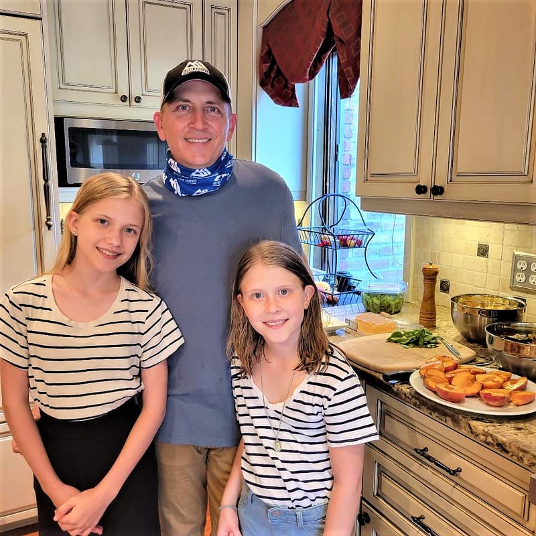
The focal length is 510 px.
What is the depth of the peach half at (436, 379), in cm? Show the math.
Endpoints: (422, 373), (434, 392)
Physical span ≈ 5.7 cm
Span in the image = sqrt((434 - 422)^2 + (392 - 373)^2) = 22 px
Distance = focal length * physical span / span in the image = 510 * 5.7 / 22 = 132.1 cm
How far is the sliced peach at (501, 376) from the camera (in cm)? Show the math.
Endpoints: (489, 373), (511, 377)
Physical span ≈ 5.8 cm
Span in the image = sqrt((511 - 489)^2 + (377 - 373)^2) = 22 px
Distance = focal length * physical span / span in the image = 510 * 5.8 / 22 = 134.5 cm
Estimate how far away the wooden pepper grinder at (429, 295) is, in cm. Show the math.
Endpoints: (430, 261), (427, 328)
Physical span ≈ 24.2 cm
Span in the image = sqrt((430 - 427)^2 + (328 - 261)^2) = 67 px
Distance = focal length * physical span / span in the image = 510 * 24.2 / 67 = 184.2 cm
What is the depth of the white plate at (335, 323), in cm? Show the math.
Endpoints: (321, 311), (346, 325)
Physical span ≈ 10.6 cm
Span in the image = sqrt((346 - 321)^2 + (325 - 311)^2) = 29 px
Distance = focal length * physical span / span in the image = 510 * 10.6 / 29 = 186.4 cm
